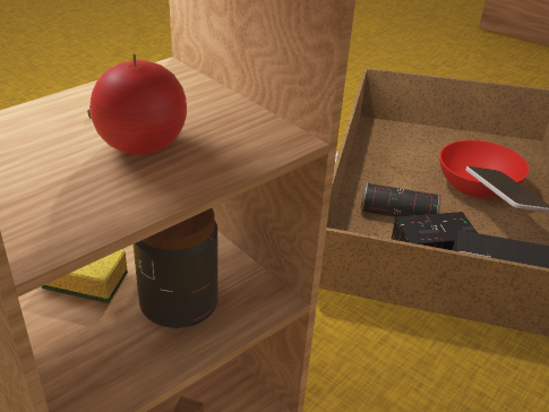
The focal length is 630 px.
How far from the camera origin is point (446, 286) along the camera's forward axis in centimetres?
97.2

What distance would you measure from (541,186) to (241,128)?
2.921ft

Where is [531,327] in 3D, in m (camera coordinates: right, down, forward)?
(0.375, 0.179, 0.979)

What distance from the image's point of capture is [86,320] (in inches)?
26.01

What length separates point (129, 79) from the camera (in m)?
0.506

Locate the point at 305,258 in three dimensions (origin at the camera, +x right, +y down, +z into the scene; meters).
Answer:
(0.032, 0.056, 0.676)

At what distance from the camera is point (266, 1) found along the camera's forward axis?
0.572m

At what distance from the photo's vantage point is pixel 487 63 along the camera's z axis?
177.4 cm

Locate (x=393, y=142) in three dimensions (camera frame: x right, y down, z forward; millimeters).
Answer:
(255, -139, 1414)

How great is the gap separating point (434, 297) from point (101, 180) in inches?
24.70

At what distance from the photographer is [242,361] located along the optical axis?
34.71 inches

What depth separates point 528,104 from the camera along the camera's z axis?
1.403 metres

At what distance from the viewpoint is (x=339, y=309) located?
39.29 inches

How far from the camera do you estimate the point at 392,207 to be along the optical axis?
45.78 inches
